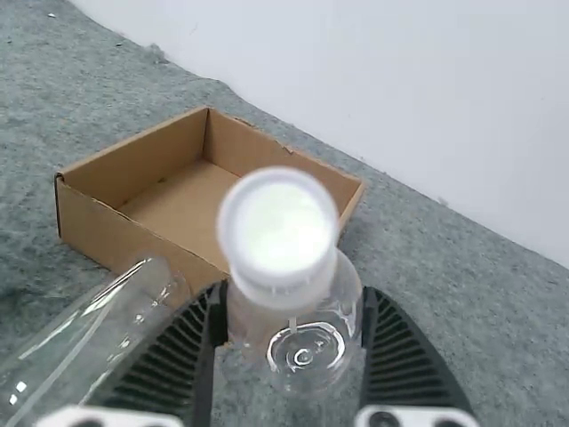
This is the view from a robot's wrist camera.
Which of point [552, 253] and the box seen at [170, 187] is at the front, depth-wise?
It's the box seen at [170, 187].
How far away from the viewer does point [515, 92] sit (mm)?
I'd say 374 millimetres.
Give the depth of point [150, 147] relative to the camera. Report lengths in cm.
It's 29.6 centimetres away.
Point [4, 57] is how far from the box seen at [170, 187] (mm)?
Just about 252 millimetres.
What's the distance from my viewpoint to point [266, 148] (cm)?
34.4 centimetres.
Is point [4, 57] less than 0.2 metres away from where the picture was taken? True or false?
False
